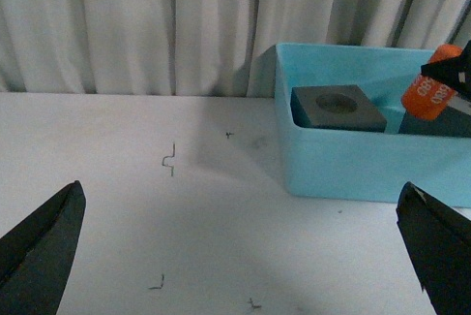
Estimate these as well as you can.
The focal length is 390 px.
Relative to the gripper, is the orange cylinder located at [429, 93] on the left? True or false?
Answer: false
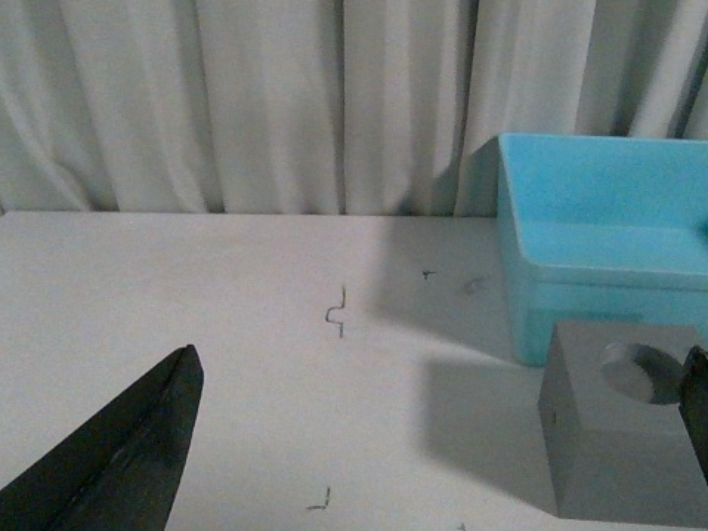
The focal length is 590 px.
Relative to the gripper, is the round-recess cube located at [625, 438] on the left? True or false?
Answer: false
